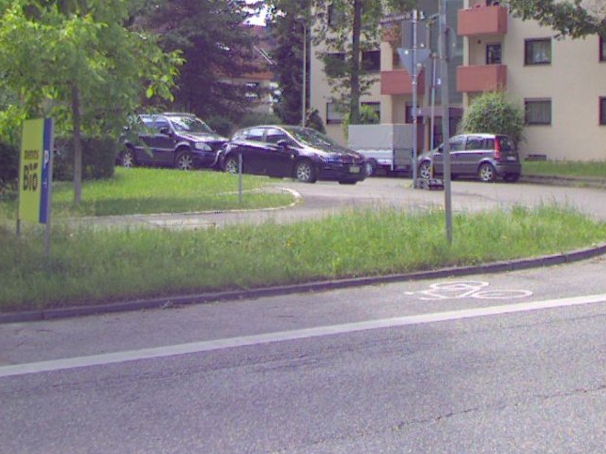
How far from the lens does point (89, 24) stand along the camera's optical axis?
14063 millimetres

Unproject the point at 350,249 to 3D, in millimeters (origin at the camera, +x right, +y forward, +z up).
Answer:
(508, 10115, -228)

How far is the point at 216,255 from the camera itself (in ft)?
31.7

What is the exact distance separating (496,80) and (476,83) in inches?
36.6

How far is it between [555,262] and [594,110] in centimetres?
3255

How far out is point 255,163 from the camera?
2358 cm

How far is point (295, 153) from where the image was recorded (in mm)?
22814

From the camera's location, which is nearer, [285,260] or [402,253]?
[285,260]

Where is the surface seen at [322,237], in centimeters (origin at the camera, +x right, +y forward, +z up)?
(21, 1041, -11)

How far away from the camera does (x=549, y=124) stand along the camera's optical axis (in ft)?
140

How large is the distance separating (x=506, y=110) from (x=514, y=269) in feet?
106

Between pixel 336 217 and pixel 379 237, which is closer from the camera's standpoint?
pixel 379 237

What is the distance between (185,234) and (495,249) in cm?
357

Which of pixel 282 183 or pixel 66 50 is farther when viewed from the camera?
pixel 282 183

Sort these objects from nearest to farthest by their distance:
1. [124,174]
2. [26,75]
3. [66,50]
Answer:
[66,50], [26,75], [124,174]

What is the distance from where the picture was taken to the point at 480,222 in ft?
39.2

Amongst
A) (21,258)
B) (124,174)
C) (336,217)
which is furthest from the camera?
(124,174)

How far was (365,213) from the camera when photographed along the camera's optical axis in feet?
38.7

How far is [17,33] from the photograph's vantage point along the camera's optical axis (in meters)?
14.0

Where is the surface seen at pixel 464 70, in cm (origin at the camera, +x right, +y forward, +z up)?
(782, 4487, 733)

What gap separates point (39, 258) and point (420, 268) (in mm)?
4022

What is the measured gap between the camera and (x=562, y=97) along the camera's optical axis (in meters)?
42.2

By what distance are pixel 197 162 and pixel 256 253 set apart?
49.8ft
